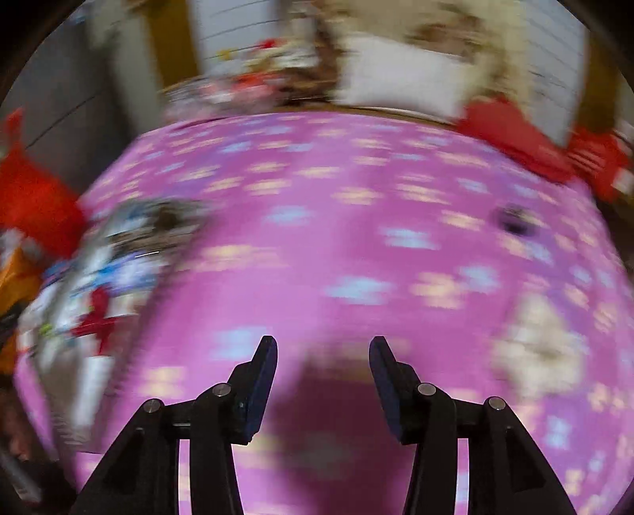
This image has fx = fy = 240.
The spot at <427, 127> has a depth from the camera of 46.3 cm.
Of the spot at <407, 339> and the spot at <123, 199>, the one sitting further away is the spot at <123, 199>.
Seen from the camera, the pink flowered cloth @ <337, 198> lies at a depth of 30.0 cm.
